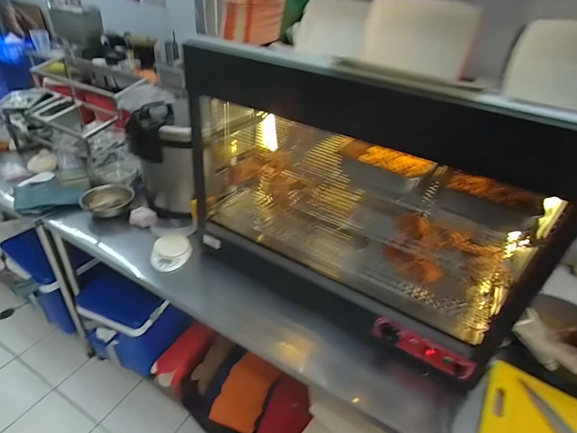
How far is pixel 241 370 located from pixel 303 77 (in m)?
1.08

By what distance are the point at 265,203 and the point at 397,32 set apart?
2.082ft

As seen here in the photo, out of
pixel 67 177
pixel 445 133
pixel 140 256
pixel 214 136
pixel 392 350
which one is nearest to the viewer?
pixel 445 133

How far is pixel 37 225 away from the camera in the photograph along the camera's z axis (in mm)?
1266

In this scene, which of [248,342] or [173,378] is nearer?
[248,342]

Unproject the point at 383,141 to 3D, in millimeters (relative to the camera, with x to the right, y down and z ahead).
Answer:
(289, -227, 1049)

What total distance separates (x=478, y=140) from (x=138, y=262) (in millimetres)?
1150

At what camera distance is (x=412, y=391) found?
0.88 m

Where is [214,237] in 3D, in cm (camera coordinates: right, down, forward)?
(-23.8, 6.9, 111.0)

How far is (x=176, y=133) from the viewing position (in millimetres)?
1193

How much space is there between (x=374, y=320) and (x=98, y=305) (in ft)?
3.55

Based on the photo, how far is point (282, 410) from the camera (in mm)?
1267

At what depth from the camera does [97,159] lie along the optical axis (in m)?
1.42

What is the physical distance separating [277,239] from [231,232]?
171 mm

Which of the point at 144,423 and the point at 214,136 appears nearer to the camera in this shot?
the point at 214,136

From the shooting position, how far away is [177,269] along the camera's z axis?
110.1 cm

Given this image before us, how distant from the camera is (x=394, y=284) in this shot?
0.88 meters

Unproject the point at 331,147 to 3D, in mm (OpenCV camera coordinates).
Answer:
(120, -193, 969)

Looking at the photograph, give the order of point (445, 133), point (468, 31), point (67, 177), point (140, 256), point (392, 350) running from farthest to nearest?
point (67, 177), point (140, 256), point (392, 350), point (445, 133), point (468, 31)

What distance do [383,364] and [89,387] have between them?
1433 mm

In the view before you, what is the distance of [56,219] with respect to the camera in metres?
1.26

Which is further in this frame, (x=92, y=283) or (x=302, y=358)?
(x=92, y=283)

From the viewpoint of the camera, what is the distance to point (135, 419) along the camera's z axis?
4.914ft
